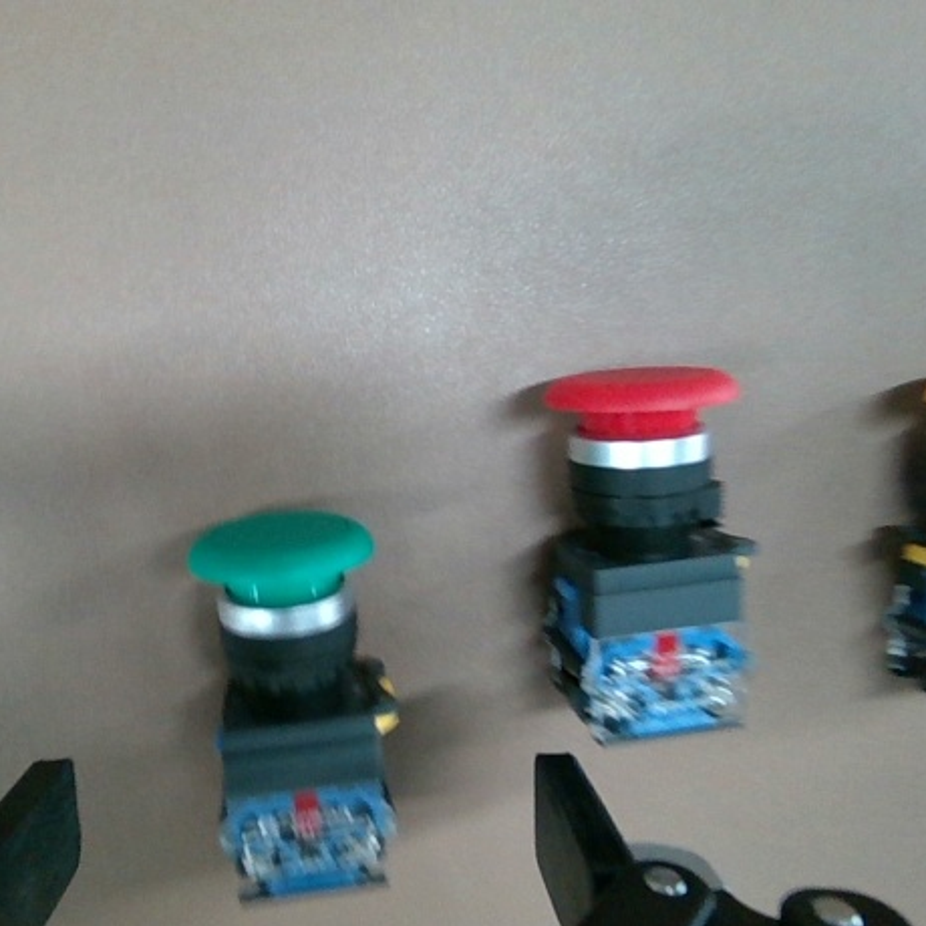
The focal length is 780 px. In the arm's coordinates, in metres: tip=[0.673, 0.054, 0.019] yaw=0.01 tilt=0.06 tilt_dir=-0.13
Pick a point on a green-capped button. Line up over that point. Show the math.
Green-capped button: pixel (282, 695)
Going straight down, the gripper lands at: (305, 769)
Gap right in the image: about -0.004 m
Gap up in the image: about 0.018 m
Image right, in the arm's axes = (cos(yaw), sin(yaw)) = (cos(0.01), sin(0.01)) = (1.000, 0.010)
Image up, in the arm's axes = (-sin(yaw), cos(yaw)) = (-0.010, 1.000)
Move = gap right * image right + gap up * image up = -0.004 * (1.000, 0.010) + 0.018 * (-0.010, 1.000) = (-0.004, 0.018) m
Goal = tip + move = (0.673, 0.054) + (-0.004, 0.018) = (0.669, 0.072) m
Length of the move = sqrt((-0.004)^2 + 0.018^2) = 0.018 m
Lined up before moving (within 0.02 m)? 0.018 < 0.02, so yes
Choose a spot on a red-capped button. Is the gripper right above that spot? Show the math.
Red-capped button: pixel (645, 544)
Going straight down, the gripper lands at: (305, 769)
Gap right in the image: about 0.070 m
Gap up in the image: about 0.047 m
Image right, in the arm's axes = (cos(yaw), sin(yaw)) = (cos(0.01), sin(0.01)) = (1.000, 0.010)
Image up, in the arm's axes = (-sin(yaw), cos(yaw)) = (-0.010, 1.000)
Move = gap right * image right + gap up * image up = 0.070 * (1.000, 0.010) + 0.047 * (-0.010, 1.000) = (0.070, 0.048) m
Goal = tip + move = (0.673, 0.054) + (0.070, 0.048) = (0.743, 0.102) m
Length of the move = sqrt(0.070^2 + 0.048^2) = 0.085 m
Lined up (within 0.02 m)? 0.085 >= 0.02, so no
